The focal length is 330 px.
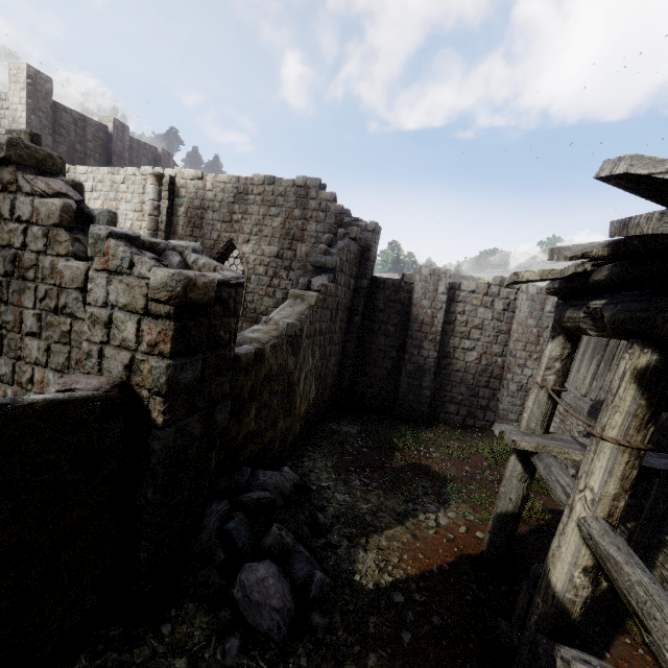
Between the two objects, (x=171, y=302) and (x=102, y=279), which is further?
(x=102, y=279)

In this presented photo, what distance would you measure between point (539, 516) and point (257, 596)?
666 cm

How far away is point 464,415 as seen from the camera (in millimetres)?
14422

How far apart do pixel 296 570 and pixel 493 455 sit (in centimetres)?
796

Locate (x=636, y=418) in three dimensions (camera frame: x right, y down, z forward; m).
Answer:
(2.91, 0.81, 3.21)

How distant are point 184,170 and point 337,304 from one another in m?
10.1

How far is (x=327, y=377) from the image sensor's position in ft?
38.9

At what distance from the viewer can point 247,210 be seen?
1440cm

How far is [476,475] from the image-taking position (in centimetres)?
973

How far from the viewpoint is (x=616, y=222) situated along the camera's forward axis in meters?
2.17

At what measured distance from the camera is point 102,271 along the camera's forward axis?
403cm

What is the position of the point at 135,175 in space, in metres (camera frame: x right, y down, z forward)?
(-9.52, -7.57, 15.98)

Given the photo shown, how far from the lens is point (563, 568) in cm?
357

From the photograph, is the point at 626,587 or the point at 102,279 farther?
the point at 102,279

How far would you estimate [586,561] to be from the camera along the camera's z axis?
11.3 feet

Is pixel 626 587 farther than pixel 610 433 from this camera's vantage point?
No

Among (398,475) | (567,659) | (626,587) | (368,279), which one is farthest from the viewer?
(368,279)

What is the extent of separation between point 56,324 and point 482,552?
8.06m

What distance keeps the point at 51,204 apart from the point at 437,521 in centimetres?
892

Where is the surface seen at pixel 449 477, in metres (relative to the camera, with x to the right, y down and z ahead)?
(3.14, 3.90, 9.09)

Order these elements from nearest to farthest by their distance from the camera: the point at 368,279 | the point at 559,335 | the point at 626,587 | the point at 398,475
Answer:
the point at 626,587, the point at 559,335, the point at 398,475, the point at 368,279

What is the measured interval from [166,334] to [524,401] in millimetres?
14247

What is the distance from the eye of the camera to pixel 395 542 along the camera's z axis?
20.9ft
